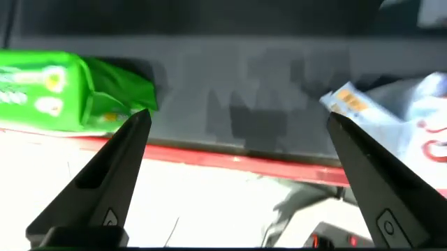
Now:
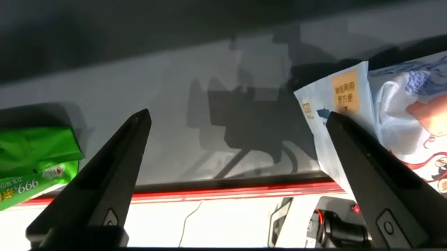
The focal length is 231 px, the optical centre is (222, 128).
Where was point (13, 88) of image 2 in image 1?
[108, 40]
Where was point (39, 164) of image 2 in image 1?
[132, 102]
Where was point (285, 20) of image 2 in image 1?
[361, 33]
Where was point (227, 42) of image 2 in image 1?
[308, 40]
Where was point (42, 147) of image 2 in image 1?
[136, 90]
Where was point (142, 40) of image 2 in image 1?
[234, 24]
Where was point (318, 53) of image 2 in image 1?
[384, 64]
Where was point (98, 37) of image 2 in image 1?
[195, 13]
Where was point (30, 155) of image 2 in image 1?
[129, 92]
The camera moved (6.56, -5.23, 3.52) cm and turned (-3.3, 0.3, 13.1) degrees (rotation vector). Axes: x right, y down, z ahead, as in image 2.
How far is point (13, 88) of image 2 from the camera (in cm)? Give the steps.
Match in image 1: (108, 40)
Lens distortion: small
With the camera's turn undone = (108, 40) rotated by (3.3, -0.3, -13.1) degrees = (85, 54)
Disparity in x = 85 − 13 = 72 px
Pixels from centre = 85 − 222 = -137 px
Depth = (focal length × move right − pixels from centre × move ahead) ÷ disparity = (231 × 6.56 − (-137) × 3.52) ÷ 72 = (1515.36 − (-482.24)) ÷ 72 = 1997.6 ÷ 72 = 27.7 cm
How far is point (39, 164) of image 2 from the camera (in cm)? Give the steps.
Match in image 1: (132, 102)
Lens distortion: small
With the camera's turn undone = (132, 102) rotated by (3.3, -0.3, -13.1) degrees = (125, 110)
Disparity in x = 125 − 39 = 86 px
Pixels from centre = 125 − 222 = -97 px
Depth = (focal length × move right − pixels from centre × move ahead) ÷ disparity = (231 × 6.56 − (-97) × 3.52) ÷ 86 = (1515.36 − (-341.44)) ÷ 86 = 1856.8 ÷ 86 = 21.6 cm
